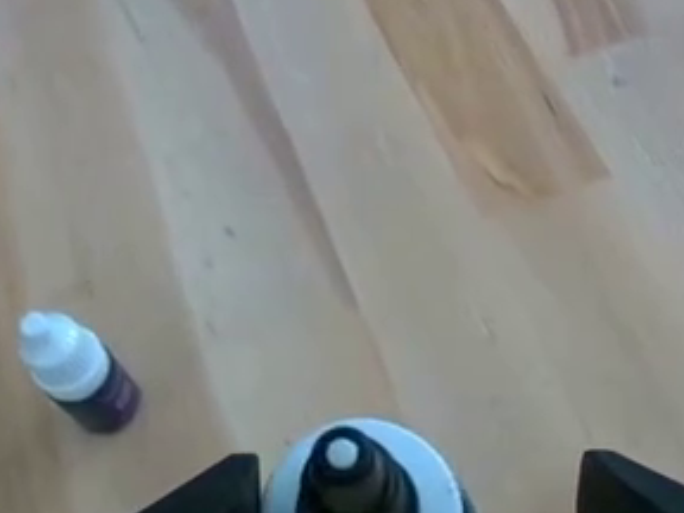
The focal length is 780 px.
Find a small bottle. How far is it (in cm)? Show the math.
Pixel: (79, 376)
Edges: (49, 396), (101, 344)
Apparent span = sqrt((101 - 49)^2 + (396 - 344)^2) = 74 px
True span: about 1.7 cm
Depth = focal length * true span / apparent span = 780 * 1.7 / 74 = 17.9 cm
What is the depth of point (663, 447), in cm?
19.7
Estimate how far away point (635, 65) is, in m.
0.250
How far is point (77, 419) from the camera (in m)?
0.201
